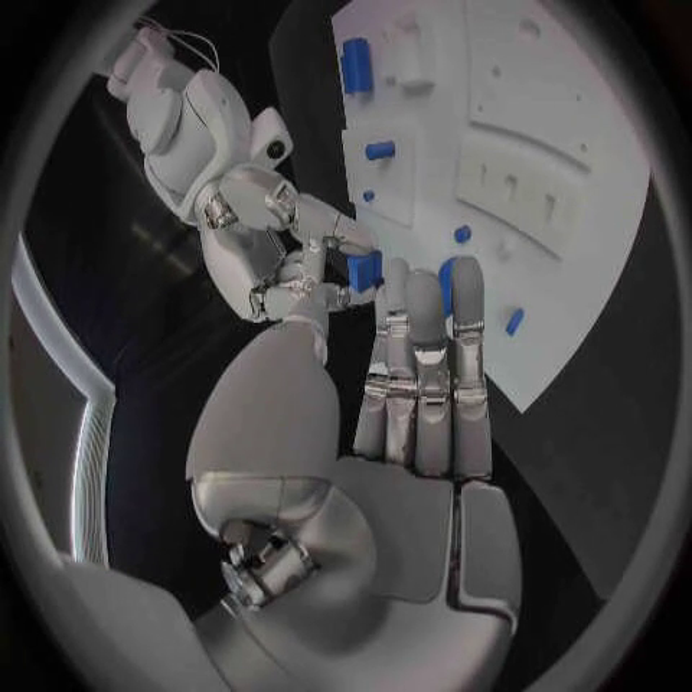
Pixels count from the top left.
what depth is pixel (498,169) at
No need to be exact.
112 mm

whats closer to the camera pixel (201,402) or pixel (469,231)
pixel (469,231)

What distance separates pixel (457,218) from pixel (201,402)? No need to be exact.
1004 mm

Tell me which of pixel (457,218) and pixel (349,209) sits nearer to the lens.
pixel (457,218)

